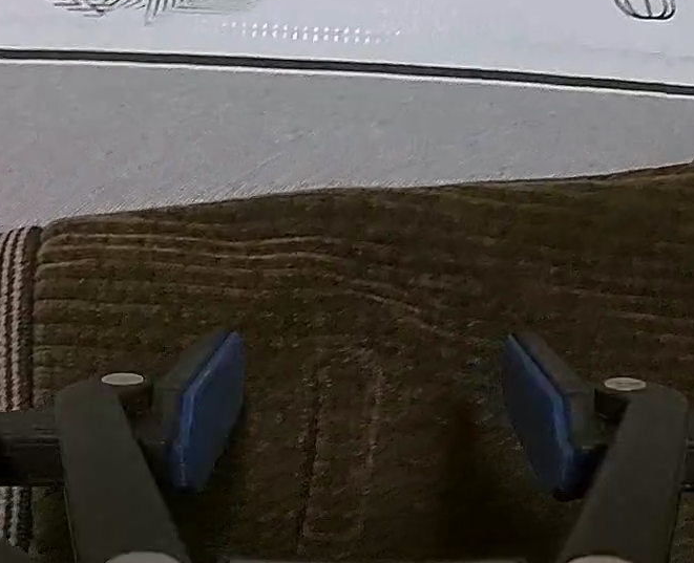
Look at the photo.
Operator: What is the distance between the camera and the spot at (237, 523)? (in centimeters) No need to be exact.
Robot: 19 centimeters
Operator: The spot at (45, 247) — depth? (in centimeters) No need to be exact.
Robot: 20 centimeters
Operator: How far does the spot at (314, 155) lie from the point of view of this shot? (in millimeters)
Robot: 282 millimeters
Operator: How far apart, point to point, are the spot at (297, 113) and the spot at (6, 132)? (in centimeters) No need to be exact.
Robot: 11 centimeters
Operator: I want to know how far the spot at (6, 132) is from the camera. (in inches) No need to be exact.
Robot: 11 inches
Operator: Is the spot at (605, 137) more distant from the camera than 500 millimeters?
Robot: no
